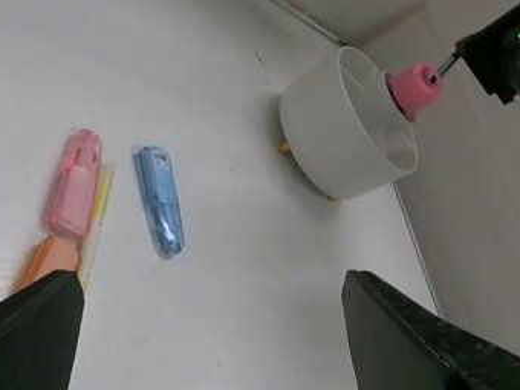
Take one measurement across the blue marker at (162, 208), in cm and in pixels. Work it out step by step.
Real size ≈ 8.5 cm
Endpoints: (149, 146), (173, 257)
Apparent size = √((173 - 149)² + (257 - 146)²) = 114 px
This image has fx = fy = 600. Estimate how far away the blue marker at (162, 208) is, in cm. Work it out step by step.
Depth = focal length · real size / apparent size = 600 · 8.5 / 114 = 44.7 cm
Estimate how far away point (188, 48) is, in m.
0.572
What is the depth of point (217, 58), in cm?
60.8
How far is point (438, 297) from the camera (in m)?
0.856
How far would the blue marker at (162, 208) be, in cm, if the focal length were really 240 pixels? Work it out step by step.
Depth = focal length · real size / apparent size = 240 · 8.5 / 114 = 17.9 cm
